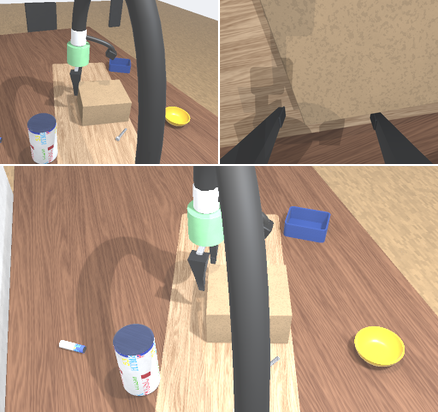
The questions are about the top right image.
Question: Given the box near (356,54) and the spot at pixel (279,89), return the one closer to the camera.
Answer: Pretty sure it's the box near (356,54).

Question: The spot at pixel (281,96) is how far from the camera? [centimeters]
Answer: Roughly 22.7 cm.

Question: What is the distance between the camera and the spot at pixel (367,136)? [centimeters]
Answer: Estimated at 26.0 cm.

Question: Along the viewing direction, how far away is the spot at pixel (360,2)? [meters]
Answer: It's 0.102 m away.

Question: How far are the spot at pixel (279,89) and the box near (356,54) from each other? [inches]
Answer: Looks like 5.4 in.

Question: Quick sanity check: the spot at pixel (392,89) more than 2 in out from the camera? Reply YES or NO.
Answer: YES

